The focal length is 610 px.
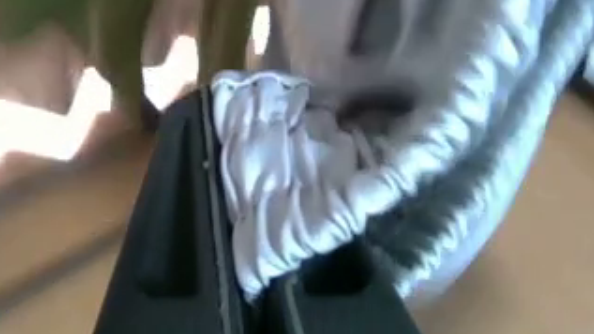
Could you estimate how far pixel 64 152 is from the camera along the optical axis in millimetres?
996

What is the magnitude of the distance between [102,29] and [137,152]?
18.87 inches

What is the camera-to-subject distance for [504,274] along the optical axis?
43.73 inches

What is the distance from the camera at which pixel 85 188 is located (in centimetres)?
97.2

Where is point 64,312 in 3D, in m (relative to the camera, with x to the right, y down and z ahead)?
(-0.334, 0.210, 0.852)

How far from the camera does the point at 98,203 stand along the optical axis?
37.94 inches

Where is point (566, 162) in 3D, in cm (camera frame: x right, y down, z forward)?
(50.6, -1.3, 130.2)

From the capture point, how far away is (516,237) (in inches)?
45.83

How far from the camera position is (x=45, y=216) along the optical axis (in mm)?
925

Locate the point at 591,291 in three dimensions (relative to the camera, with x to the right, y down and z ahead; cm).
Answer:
(47.5, 20.4, 114.0)

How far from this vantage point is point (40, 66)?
90.7 centimetres

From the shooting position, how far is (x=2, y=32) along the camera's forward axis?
589 millimetres

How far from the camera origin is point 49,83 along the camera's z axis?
0.937 metres
